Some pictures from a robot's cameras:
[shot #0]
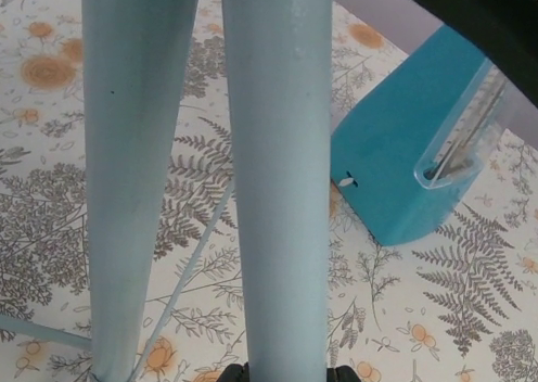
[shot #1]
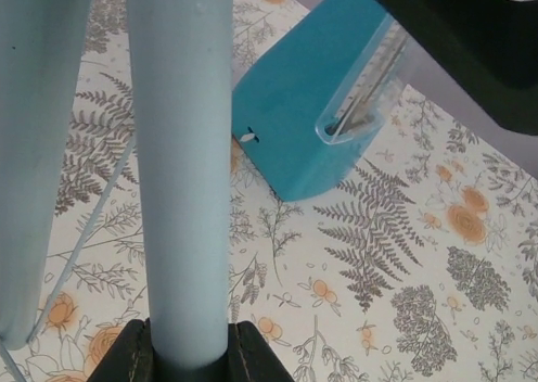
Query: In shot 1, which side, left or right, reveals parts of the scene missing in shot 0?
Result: right
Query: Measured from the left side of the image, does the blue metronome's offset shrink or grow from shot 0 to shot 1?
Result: shrink
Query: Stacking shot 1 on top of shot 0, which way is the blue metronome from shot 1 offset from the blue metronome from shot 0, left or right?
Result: left
